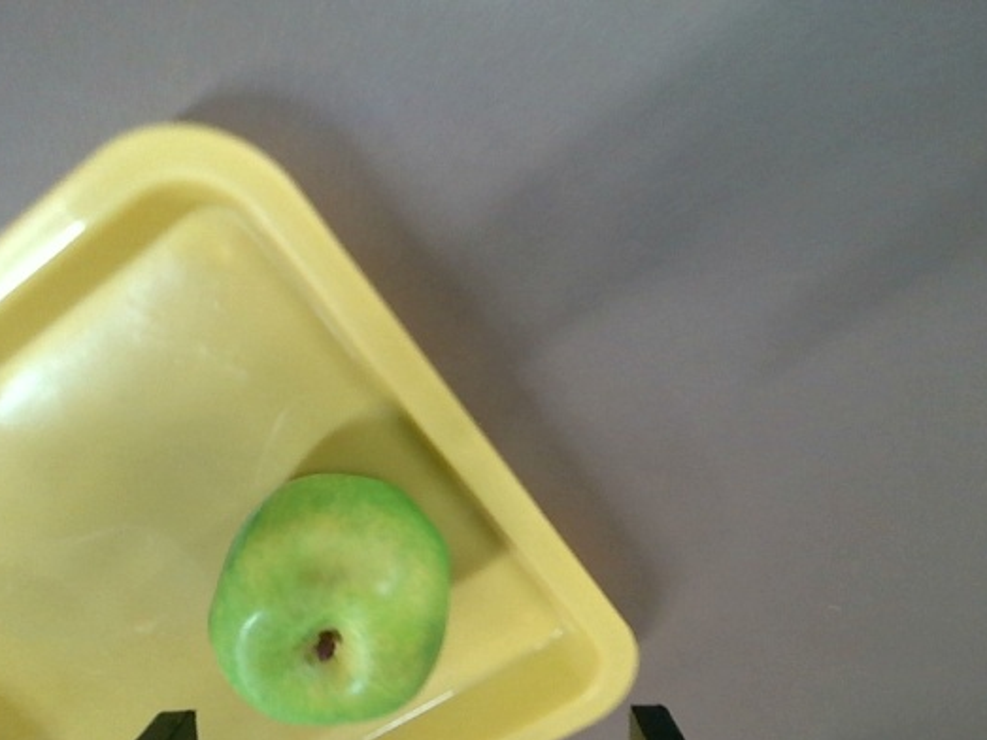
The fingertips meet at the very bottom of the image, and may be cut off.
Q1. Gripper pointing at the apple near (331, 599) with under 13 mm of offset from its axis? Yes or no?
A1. No.

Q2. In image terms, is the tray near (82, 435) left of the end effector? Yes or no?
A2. Yes.

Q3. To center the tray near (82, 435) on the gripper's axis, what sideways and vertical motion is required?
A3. 12.2 cm to the left, 5.6 cm up.

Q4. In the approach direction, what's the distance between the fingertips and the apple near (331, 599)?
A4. 5.3 cm.

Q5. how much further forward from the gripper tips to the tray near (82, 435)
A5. 10.0 cm.

